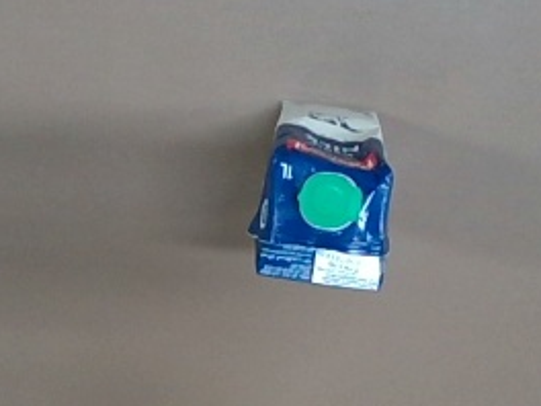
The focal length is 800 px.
**Question:** Where along the depth axis is the milk near 324,222, counting from the camera? In centimeters, please.
**Answer:** 44.6 cm.

**Question:** How much larger is the depth of the spot at pixel 60,345 than that of the spot at pixel 353,230? In centimeters, please.
**Answer:** 23.2 cm.

**Question:** From this vantage point, how far off is the spot at pixel 285,109? In centimeters, please.
**Answer:** 61.4 cm.

**Question:** Could you estimate how far the spot at pixel 140,93 is from the camera? In centimeters, please.
**Answer:** 62.8 cm.

**Question:** Estimate depth: the spot at pixel 417,195. In centimeters, please.
**Answer:** 64.2 cm.

**Question:** I'm wondering how far the spot at pixel 60,345 is from the milk near 324,222. In centimeters, please.
**Answer:** 33.3 cm.

**Question:** Along the viewing direction, how far away is the spot at pixel 433,366? In centimeters, please.
**Answer:** 67.6 cm.

**Question:** Does the spot at pixel 191,370 fall at a range of less than 100 cm from the camera? Yes or no?
**Answer:** Yes.

